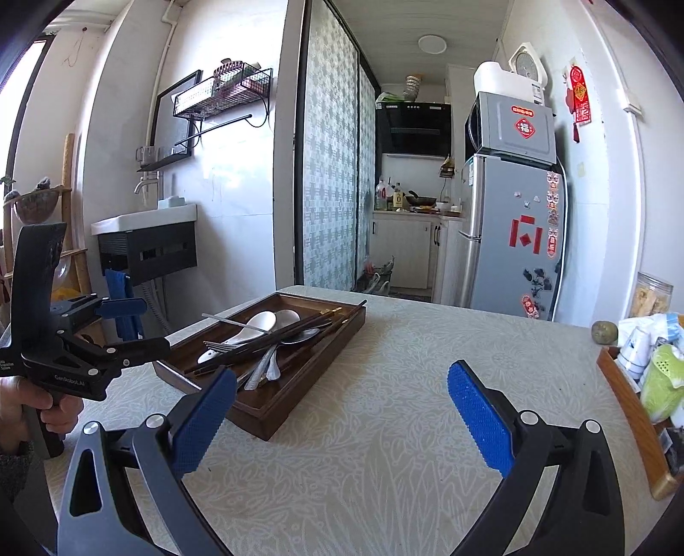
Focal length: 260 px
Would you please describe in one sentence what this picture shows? A gripper with blue pads reaches over a pale patterned table holding a brown tray of cutlery, with a washbasin, a kitchen area and a fridge in the background.
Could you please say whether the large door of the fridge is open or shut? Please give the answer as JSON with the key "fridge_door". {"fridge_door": "shut"}
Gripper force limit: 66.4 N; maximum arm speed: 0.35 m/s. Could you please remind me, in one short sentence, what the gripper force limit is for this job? The gripper force limit is 66.4 N.
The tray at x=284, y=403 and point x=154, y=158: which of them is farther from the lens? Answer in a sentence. The more distant is point x=154, y=158.
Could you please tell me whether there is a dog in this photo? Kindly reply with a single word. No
